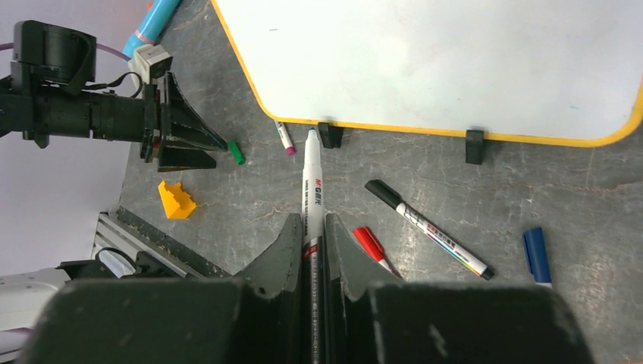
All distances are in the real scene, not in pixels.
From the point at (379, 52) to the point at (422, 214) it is 0.153 metres.
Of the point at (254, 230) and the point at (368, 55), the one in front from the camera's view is the point at (368, 55).
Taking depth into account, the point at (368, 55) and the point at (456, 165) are 0.126 metres apart.
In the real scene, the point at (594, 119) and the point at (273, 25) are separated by 0.268 metres, point to point.
